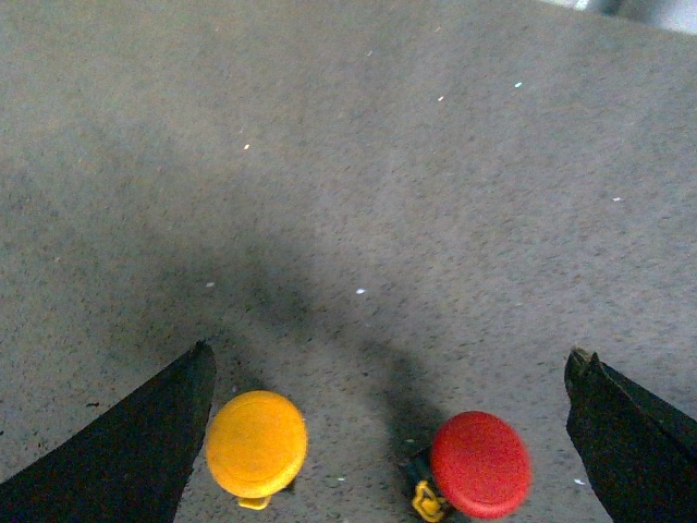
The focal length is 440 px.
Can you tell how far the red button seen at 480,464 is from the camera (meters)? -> 0.160 m
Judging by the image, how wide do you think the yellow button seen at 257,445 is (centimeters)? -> 3.9 cm
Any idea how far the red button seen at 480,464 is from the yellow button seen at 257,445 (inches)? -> 3.2 in
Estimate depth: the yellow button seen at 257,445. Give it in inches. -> 6.2 in
